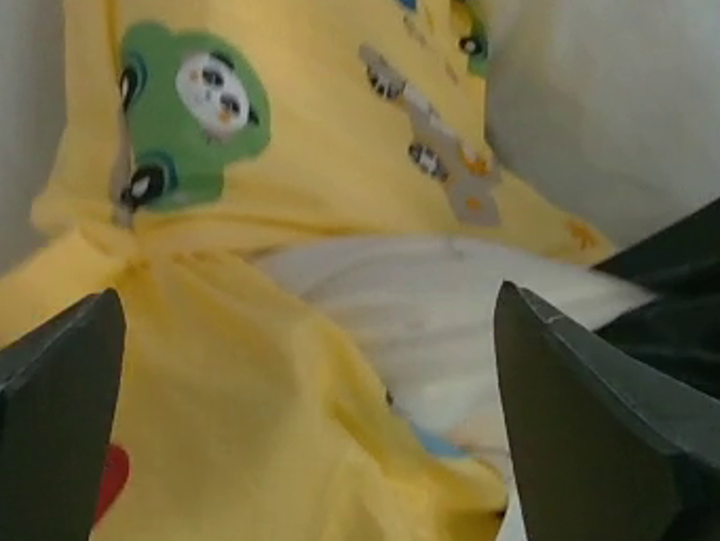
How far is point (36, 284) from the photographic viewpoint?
0.710 ft

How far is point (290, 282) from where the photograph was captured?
0.782 ft

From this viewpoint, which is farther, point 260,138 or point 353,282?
point 260,138

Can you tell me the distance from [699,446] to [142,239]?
0.620 ft

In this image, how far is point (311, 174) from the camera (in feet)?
0.91

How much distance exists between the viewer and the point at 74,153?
28.0cm

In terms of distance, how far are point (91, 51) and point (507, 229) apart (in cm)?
17.3

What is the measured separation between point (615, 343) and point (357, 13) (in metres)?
0.18

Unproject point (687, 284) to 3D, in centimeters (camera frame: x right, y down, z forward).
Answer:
(9.2, 0.3, 24.1)

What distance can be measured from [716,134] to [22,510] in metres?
0.49

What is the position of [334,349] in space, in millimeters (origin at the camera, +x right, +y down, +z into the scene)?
(-7, 21, 223)

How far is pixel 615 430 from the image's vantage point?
3.67 inches

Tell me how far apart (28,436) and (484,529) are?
20.8 cm

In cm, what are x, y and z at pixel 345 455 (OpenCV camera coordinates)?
(-0.4, 4.9, 22.6)

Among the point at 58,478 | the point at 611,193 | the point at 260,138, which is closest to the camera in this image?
the point at 58,478

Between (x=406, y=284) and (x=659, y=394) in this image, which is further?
(x=406, y=284)

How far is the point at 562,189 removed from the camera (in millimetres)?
581

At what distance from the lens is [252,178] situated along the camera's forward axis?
0.867 ft

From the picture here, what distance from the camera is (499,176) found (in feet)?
1.13

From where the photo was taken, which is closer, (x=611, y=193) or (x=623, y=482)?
(x=623, y=482)

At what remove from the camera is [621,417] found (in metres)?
0.09

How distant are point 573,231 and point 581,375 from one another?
0.24 meters

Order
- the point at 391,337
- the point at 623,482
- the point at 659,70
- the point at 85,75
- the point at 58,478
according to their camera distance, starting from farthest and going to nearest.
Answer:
the point at 659,70 > the point at 85,75 > the point at 391,337 > the point at 58,478 > the point at 623,482
